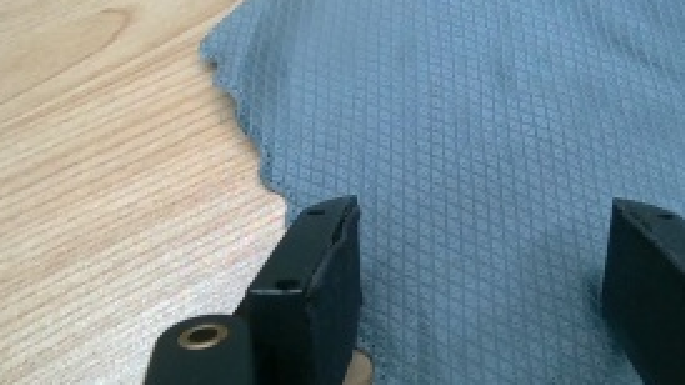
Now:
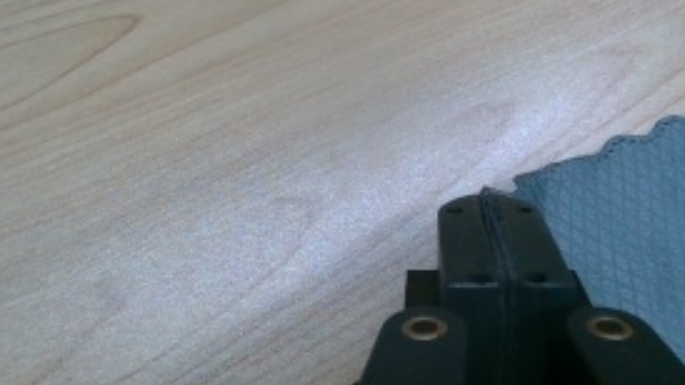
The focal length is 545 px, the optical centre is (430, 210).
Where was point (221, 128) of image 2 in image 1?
out of view
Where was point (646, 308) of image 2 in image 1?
[389, 65]
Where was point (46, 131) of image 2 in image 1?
out of view
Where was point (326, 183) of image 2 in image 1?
[144, 0]
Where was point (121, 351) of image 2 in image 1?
out of view
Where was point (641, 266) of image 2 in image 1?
[389, 39]
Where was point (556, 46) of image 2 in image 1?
out of view
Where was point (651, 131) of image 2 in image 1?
out of view
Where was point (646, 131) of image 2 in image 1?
out of view
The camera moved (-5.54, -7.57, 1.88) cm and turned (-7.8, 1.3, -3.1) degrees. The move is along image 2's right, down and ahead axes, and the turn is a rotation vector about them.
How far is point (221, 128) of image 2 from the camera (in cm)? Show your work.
Match in image 1: out of view, so can't triangulate
Estimated depth ≈ 12.1 cm
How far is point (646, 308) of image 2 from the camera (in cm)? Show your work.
Match in image 1: (389, 65)
Lens distortion: small
Without the rotation = (389, 65) rotated by (7.8, -1.3, 3.1) degrees = (385, -21)
Disparity in y = -21 − 308 = -329 px
Pixels from centre = -21 − 210 = -231 px
Depth = (focal length × move down − pixels from centre × move ahead) / disparity = (545 × (-7.57) − (-231) × 1.88) / (-329) = (-4125.65 − (-434.28)) / (-329) = -3691.37 / (-329) = 11.2 cm
